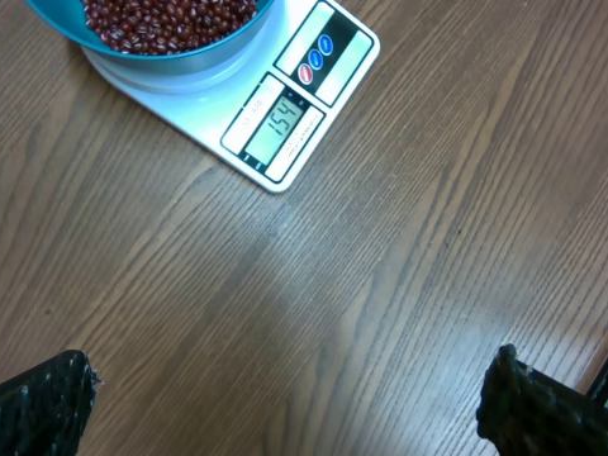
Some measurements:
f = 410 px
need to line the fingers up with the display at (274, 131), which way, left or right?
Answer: Left
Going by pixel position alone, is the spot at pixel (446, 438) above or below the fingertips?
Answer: Below
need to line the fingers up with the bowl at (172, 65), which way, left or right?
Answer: Left
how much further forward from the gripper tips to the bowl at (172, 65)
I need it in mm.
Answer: 190 millimetres
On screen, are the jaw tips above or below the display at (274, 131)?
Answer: Below
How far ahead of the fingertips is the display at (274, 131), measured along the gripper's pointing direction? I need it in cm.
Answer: 24.2 centimetres
